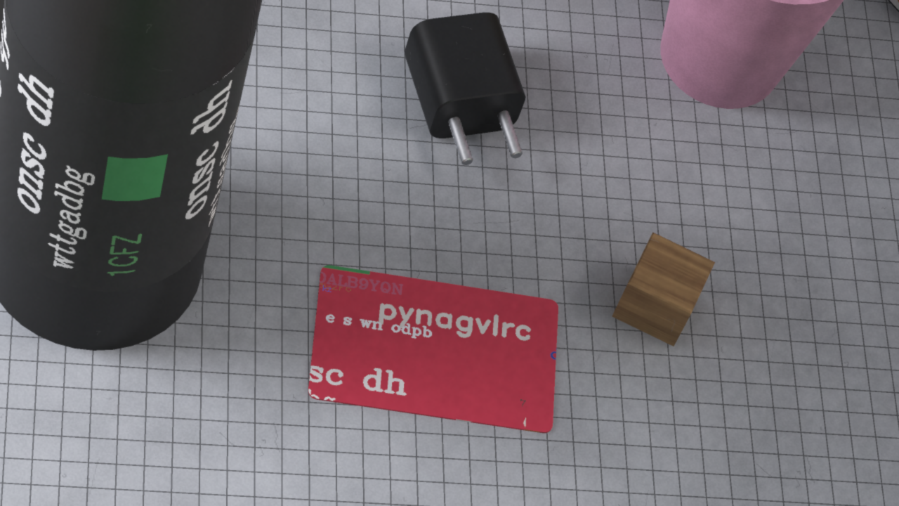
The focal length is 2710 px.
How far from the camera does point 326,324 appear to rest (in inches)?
37.19

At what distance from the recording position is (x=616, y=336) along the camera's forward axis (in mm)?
966

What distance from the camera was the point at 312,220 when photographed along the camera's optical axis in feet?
3.172

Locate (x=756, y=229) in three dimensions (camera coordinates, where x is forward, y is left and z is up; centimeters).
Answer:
(100.2, -11.4, 0.9)

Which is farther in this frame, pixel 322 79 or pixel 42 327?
pixel 322 79

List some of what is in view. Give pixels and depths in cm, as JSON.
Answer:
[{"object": "cube", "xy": [663, 289], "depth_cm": 95.0}, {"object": "card", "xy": [434, 349], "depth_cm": 94.8}]

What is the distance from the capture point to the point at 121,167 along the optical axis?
2.711ft

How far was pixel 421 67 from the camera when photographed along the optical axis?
0.988 meters

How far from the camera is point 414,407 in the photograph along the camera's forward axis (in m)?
0.934

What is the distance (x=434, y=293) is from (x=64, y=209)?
16.1 centimetres

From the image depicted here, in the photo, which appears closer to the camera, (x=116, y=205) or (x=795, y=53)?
(x=116, y=205)

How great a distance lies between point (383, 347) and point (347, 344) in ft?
0.041

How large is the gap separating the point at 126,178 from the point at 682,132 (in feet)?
0.868

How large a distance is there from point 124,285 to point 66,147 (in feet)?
0.258

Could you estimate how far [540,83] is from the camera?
1.017m

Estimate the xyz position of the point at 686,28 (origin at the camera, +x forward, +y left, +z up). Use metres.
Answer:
(0.998, -0.087, 0.083)

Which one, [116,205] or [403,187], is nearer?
[116,205]

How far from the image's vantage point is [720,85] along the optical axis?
101.2 centimetres
